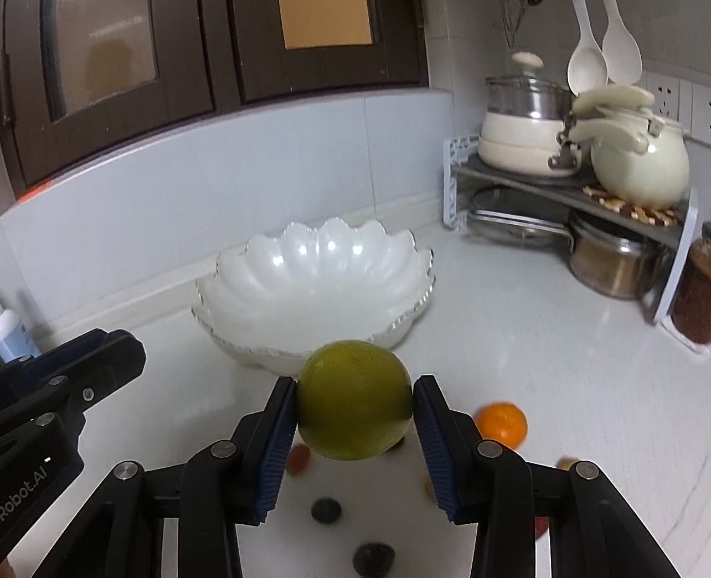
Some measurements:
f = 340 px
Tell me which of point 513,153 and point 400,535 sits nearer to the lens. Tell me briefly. Point 400,535.
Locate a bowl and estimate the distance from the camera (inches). 268,337, 15.3 inches
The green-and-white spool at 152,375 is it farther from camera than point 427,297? This photo doesn't show any green-and-white spool.
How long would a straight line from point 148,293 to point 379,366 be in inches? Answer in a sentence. The distance is about 18.0 inches.
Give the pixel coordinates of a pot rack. 573,194
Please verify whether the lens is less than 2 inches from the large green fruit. no
